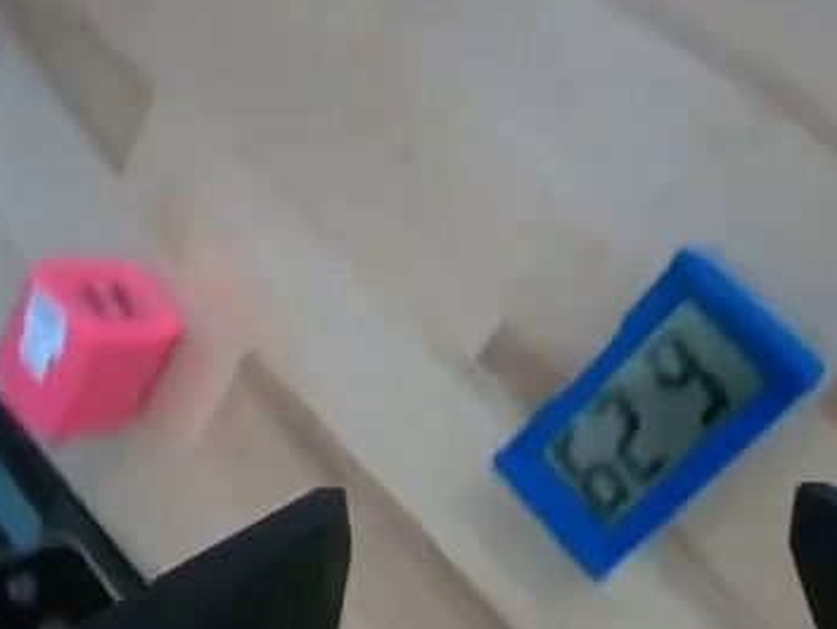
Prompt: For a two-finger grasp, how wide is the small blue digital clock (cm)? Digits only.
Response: 3.2

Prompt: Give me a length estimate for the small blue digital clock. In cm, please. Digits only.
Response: 6.2

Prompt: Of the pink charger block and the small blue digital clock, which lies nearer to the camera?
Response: small blue digital clock

